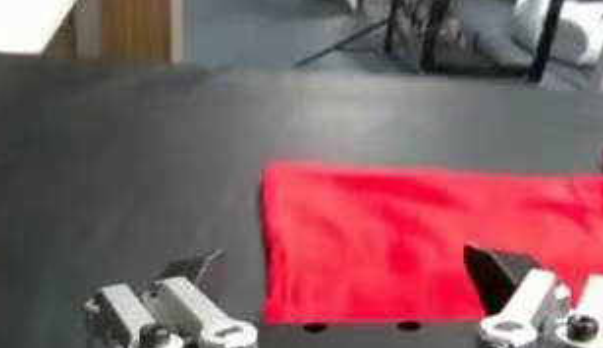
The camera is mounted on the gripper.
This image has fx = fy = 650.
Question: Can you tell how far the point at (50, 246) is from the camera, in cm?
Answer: 41.6 centimeters

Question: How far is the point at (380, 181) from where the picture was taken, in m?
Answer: 0.502 meters

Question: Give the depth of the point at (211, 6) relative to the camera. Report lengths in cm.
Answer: 313.5 centimeters

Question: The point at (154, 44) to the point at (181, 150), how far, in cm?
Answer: 65.5 centimeters

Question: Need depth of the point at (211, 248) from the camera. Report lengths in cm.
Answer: 43.1 centimeters

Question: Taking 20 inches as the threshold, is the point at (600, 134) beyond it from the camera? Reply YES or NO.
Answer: YES

